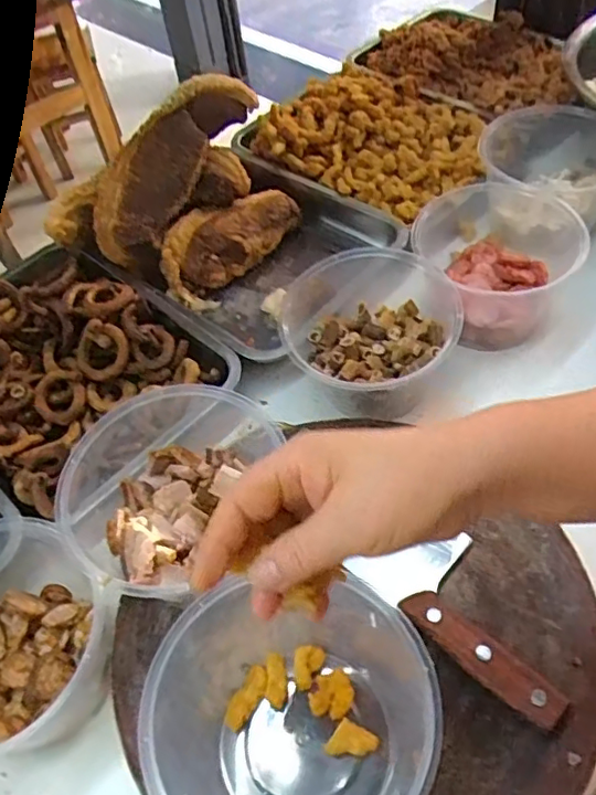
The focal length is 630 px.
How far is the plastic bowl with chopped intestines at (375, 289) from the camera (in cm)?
61.2
